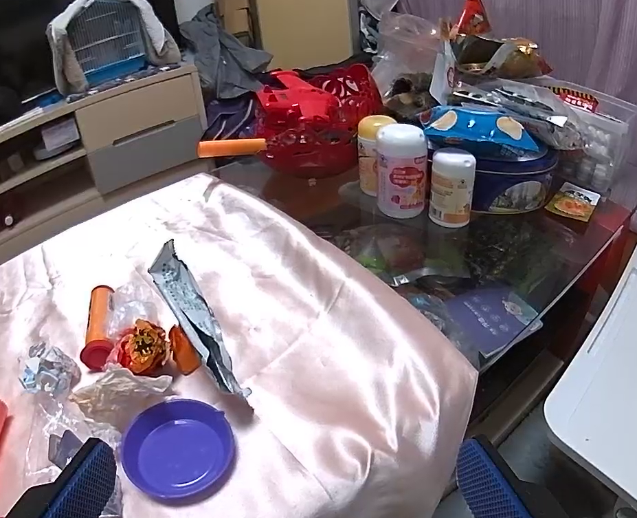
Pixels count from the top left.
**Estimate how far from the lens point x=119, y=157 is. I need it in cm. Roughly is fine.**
Estimated at 143 centimetres.

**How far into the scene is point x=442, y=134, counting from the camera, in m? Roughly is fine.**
About 0.44 metres from the camera.

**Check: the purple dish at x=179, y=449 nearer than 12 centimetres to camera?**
No

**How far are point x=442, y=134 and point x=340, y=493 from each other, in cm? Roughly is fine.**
~37 centimetres

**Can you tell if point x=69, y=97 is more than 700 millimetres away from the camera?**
Yes

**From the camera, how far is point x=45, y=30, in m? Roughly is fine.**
Estimated at 1.31 metres.

